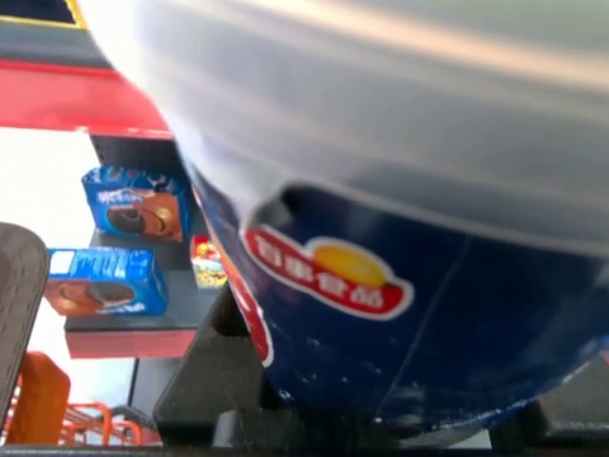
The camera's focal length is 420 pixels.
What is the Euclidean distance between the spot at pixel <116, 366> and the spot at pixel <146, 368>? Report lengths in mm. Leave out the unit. 63
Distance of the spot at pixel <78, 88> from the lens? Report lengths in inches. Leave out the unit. 10.6
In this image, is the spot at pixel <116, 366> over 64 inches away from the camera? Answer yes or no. No
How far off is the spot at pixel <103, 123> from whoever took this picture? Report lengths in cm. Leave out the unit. 28.2
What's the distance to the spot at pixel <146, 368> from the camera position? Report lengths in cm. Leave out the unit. 90.4
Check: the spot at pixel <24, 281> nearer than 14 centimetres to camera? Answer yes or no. No
